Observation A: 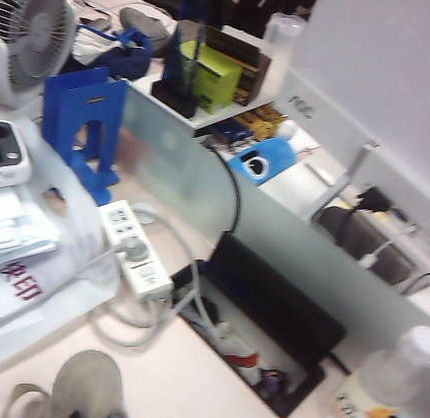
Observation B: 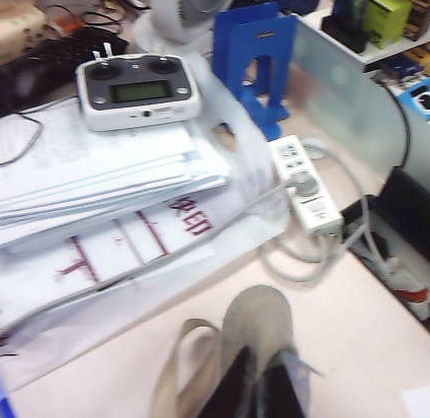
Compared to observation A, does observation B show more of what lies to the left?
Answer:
yes
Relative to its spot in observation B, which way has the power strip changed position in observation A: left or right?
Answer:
left
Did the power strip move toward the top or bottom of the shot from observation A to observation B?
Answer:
top
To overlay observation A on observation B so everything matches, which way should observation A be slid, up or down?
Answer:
up
